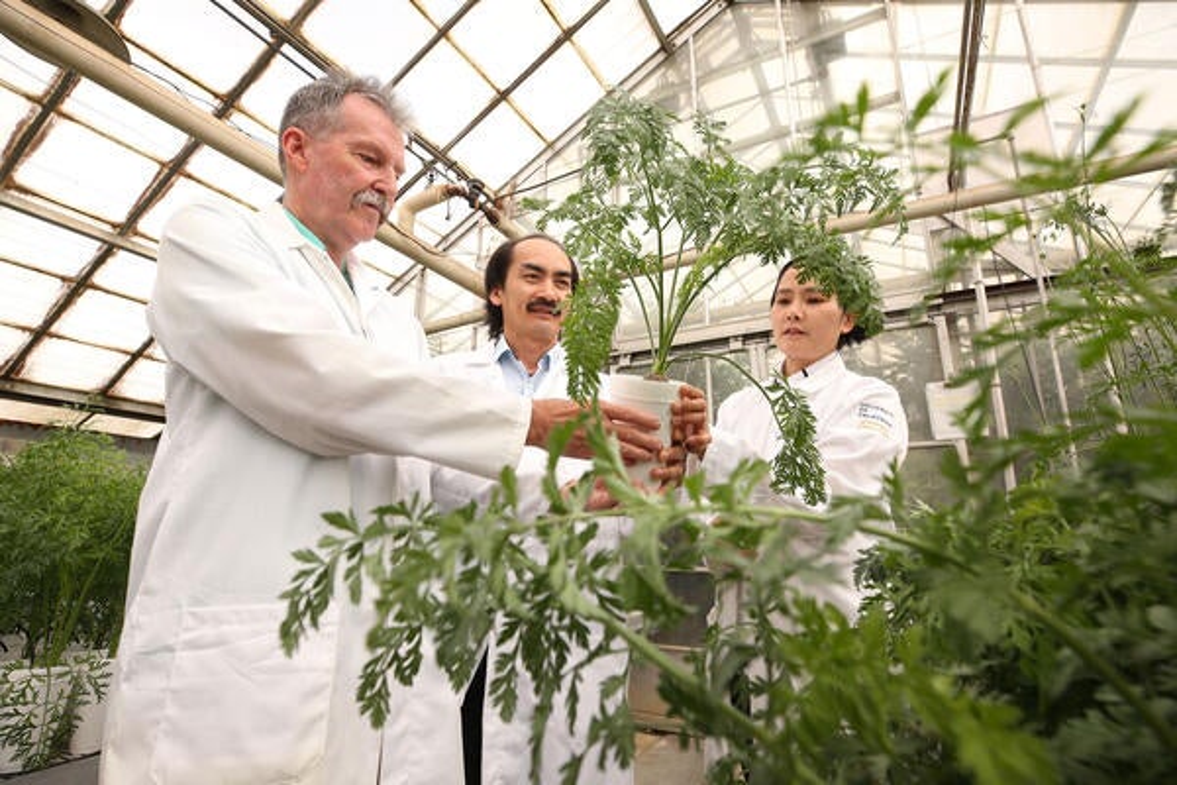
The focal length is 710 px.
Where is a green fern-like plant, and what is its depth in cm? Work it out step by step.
Location: (707, 230)
Opposite edges: (542, 226), (899, 203)
Size in the image = sqrt((899 - 542)^2 + (226 - 203)^2) = 358 px
Actual size: about 48.1 cm
Distance from the camera = focal length * actual size / size in the image = 710 * 48.1 / 358 = 95.4 cm
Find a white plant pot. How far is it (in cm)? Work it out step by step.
Location: (644, 403)
Opposite edges: (640, 377), (654, 485)
Size in the image = sqrt((654 - 640)^2 + (485 - 377)^2) = 109 px
Actual size: about 14.9 cm
Distance from the camera = focal length * actual size / size in the image = 710 * 14.9 / 109 = 97.1 cm
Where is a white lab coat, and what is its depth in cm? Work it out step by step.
Location: (844, 462)
Opposite edges: (711, 764), (840, 356)
Size in the image = sqrt((840 - 711)^2 + (764 - 356)^2) = 428 px
Actual size: about 90.1 cm
Distance from the camera = focal length * actual size / size in the image = 710 * 90.1 / 428 = 149.5 cm
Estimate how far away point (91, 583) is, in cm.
209.9
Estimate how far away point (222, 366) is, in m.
0.968
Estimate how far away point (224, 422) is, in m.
1.051
